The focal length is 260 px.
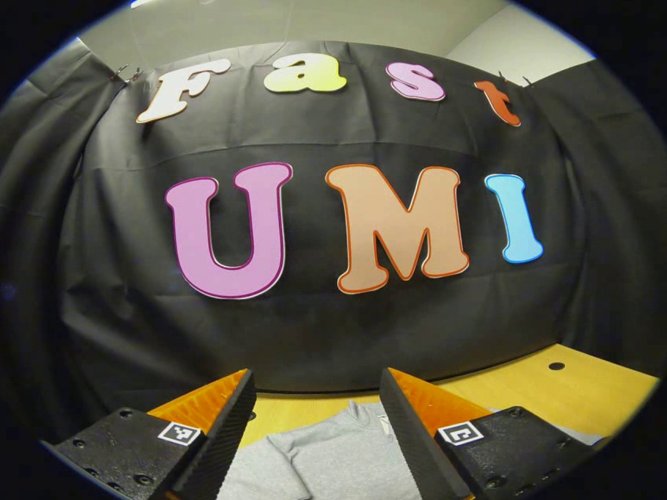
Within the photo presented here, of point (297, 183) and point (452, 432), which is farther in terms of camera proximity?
point (297, 183)

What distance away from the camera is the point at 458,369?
55.0cm

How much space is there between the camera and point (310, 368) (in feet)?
1.734

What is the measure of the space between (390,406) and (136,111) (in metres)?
1.001

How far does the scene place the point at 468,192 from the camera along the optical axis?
593 mm

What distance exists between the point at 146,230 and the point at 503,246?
0.933 meters

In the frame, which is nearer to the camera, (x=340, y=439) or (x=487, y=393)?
(x=340, y=439)

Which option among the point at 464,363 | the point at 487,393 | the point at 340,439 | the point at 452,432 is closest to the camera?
the point at 452,432

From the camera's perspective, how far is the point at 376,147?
574 mm

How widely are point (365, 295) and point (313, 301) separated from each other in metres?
0.117

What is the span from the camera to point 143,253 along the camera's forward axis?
1.592 ft

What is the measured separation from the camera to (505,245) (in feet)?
1.916

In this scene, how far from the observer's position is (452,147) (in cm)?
59.9

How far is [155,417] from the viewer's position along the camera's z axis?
56 mm

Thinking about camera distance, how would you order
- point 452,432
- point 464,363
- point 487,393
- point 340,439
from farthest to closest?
point 464,363 > point 487,393 > point 340,439 > point 452,432

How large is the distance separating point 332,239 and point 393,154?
11.57 inches

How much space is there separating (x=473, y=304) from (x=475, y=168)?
1.399ft

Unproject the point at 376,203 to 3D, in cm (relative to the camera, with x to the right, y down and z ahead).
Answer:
(9.7, -11.8, 55.0)

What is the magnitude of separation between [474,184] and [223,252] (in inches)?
26.43

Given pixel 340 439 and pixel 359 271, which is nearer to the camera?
pixel 340 439

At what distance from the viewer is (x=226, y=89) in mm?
557

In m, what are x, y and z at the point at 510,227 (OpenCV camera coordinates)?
(0.505, -0.080, 0.587)

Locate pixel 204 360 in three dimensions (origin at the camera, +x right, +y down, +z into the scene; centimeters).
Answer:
(-31.8, 31.1, 50.9)
